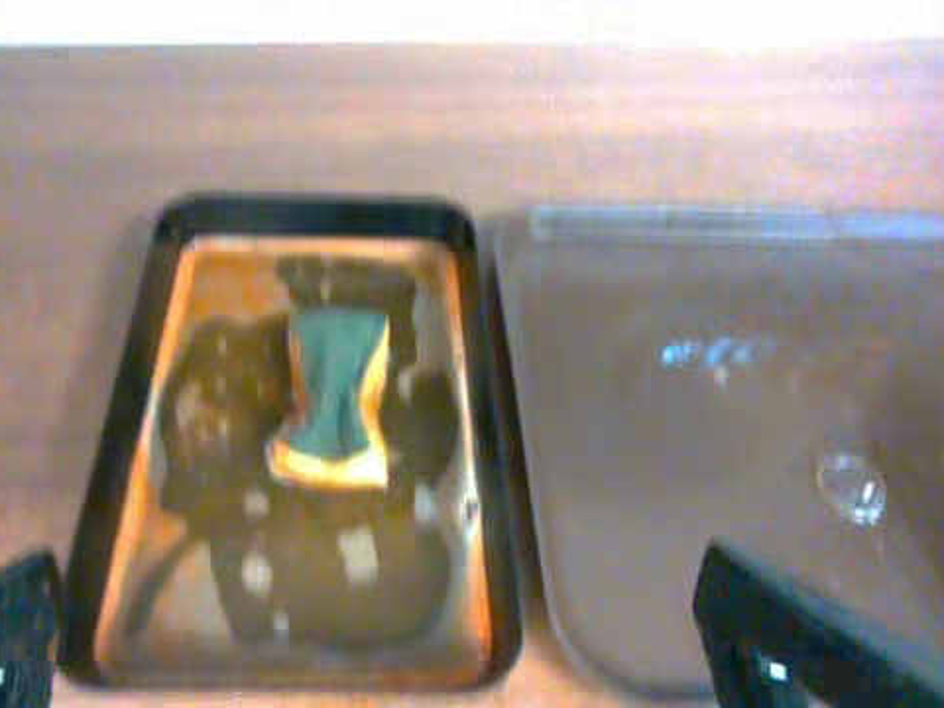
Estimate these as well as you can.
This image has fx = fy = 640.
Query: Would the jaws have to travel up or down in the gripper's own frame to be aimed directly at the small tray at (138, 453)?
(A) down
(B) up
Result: (A) down
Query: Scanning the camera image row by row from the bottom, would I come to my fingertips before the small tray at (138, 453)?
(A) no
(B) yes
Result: (B) yes
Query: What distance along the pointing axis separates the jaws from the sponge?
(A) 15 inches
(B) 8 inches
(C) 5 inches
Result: (B) 8 inches
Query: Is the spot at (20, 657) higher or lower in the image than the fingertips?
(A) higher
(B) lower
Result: (B) lower
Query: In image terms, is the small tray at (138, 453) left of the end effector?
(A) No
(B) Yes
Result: (B) Yes
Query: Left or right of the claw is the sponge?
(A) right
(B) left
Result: (B) left
